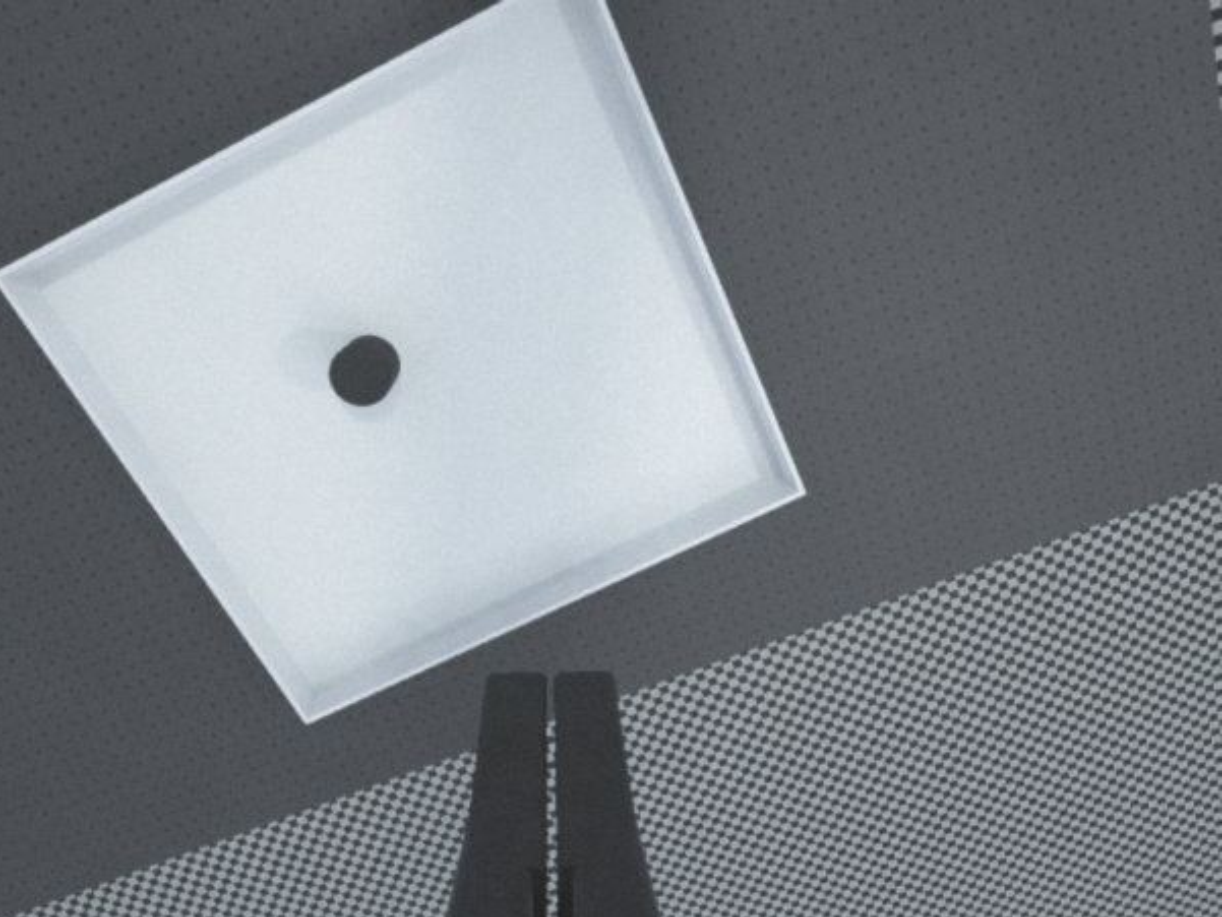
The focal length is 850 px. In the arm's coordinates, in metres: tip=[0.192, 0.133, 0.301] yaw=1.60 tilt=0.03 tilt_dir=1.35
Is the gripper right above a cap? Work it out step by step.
Cap: pixel (364, 371)
Where the gripper would land: (527, 363)
Error right in the image ≈ -0.068 m
Error up in the image ≈ 0.003 m
Image right, in the arm's axes = (cos(yaw), sin(yaw)) = (cos(1.60), sin(1.60)) = (-0.029, 1.000)
Image up, in the arm's axes = (-sin(yaw), cos(yaw)) = (-1.000, -0.029)
Move = error right * image right + error up * image up = -0.068 * (-0.029, 1.000) + 0.003 * (-1.000, -0.029) = (-0.001, -0.068) m
New position = tip + move = (0.192, 0.133) + (-0.001, -0.068) = (0.191, 0.065) m
Distance to move = sqrt((-0.001)^2 + (-0.068)^2) = 0.068 m
Lined up (within 0.02 m)? 0.068 >= 0.02, so no
